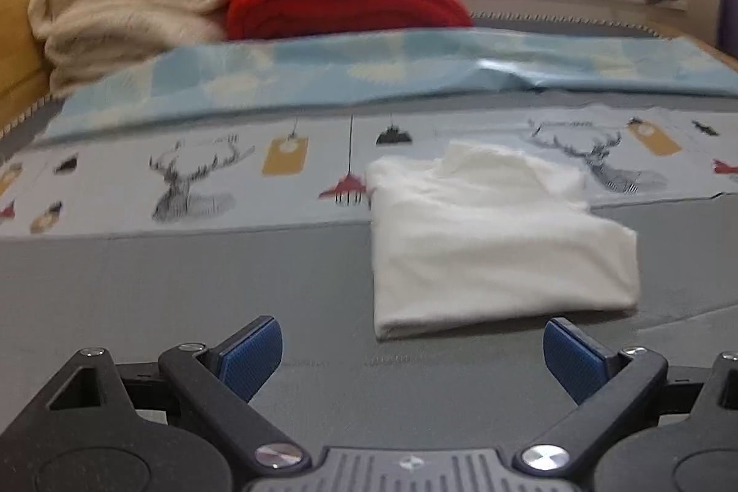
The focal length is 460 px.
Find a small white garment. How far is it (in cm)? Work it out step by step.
Pixel: (480, 233)
Opposite edges: (372, 246), (598, 217)
Apparent span = √((598 - 372)² + (246 - 217)²) = 228 px
Real span ≈ 23.5 cm
Depth = focal length · real span / apparent span = 460 · 23.5 / 228 = 47.4 cm
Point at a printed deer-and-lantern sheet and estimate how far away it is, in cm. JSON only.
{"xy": [286, 172], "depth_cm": 63.8}
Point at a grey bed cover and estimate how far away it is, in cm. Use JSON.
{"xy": [30, 319], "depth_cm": 38.6}
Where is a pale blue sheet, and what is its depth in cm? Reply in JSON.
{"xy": [391, 65], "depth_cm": 94.5}
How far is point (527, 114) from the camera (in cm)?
80.6
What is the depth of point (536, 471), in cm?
5.7
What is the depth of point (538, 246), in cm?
43.2
